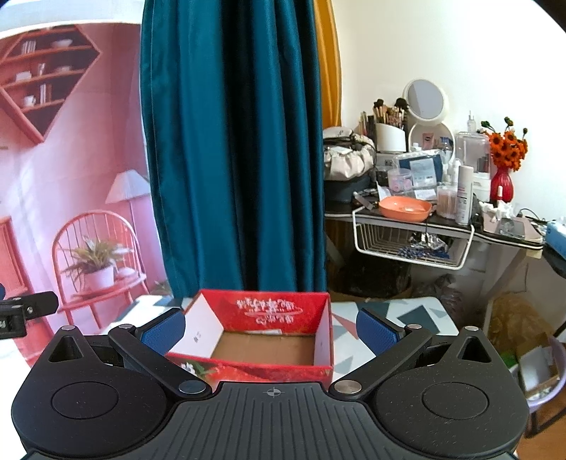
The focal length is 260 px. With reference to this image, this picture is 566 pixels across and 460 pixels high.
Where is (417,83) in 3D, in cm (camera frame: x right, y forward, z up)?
(60.1, 80.8, 67.4)

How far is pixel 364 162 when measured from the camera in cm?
75.6

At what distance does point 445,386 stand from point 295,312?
54.6cm

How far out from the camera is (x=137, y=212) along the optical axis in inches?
41.16

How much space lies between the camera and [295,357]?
1.767ft

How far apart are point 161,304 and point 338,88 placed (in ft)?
3.466

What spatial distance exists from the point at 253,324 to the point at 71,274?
0.815 meters

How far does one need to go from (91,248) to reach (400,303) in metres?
1.150

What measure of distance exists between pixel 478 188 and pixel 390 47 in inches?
27.26

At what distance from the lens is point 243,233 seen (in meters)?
0.748

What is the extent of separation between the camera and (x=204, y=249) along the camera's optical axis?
0.722m

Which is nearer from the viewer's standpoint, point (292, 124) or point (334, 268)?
point (292, 124)

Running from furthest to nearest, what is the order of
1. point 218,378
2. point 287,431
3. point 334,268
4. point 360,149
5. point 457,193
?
point 334,268
point 360,149
point 457,193
point 218,378
point 287,431

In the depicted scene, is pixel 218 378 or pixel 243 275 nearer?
pixel 218 378

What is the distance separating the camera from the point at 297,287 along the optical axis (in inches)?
31.94

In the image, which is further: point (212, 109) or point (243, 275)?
point (243, 275)

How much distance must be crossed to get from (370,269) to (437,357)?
103.5cm

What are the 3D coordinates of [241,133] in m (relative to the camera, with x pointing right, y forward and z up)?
(-0.074, 0.617, 0.285)

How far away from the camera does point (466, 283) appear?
3.310 feet

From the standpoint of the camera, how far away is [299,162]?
66.6cm

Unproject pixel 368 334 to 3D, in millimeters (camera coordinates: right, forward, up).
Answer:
(46, 114, -41)

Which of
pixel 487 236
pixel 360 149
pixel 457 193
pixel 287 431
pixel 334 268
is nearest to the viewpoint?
pixel 287 431

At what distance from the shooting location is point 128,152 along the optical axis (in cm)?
95.7
